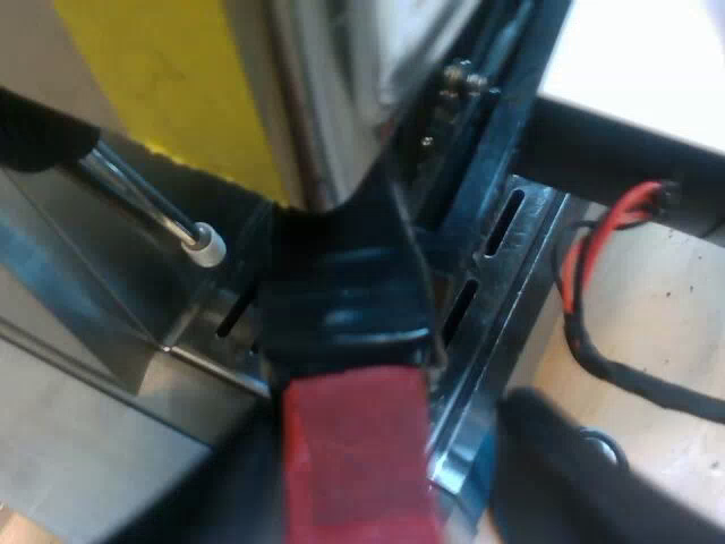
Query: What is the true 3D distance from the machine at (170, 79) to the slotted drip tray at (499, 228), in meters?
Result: The segment joining the machine at (170, 79) and the slotted drip tray at (499, 228) has a length of 0.221 meters.
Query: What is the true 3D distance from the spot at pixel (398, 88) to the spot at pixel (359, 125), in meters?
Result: The segment joining the spot at pixel (398, 88) and the spot at pixel (359, 125) has a length of 0.008 meters.
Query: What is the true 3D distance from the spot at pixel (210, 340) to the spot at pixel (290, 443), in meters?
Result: The segment joining the spot at pixel (210, 340) and the spot at pixel (290, 443) has a length of 0.180 meters.
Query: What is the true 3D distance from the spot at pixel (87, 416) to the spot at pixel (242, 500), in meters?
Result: The segment joining the spot at pixel (87, 416) and the spot at pixel (242, 500) has a length of 0.203 meters.
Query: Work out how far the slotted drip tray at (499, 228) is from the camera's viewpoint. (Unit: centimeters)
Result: From the lens, the slotted drip tray at (499, 228) is about 28.3 centimeters away.
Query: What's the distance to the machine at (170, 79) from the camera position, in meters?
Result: The machine at (170, 79) has a depth from the camera of 0.075 meters.
